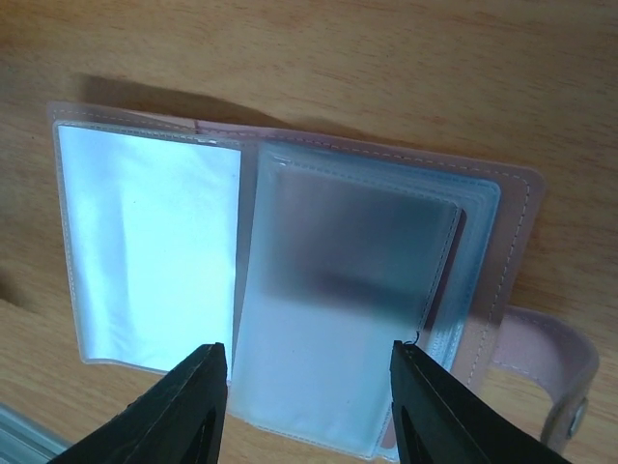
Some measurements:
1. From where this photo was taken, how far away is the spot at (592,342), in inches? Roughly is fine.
4in
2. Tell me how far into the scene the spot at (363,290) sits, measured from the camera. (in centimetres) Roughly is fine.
11cm
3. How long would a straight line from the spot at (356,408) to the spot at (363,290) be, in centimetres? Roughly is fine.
4cm
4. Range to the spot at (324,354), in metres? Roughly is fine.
0.12m
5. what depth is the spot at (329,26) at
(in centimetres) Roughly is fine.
11cm
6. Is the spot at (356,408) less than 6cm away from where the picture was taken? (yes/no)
no
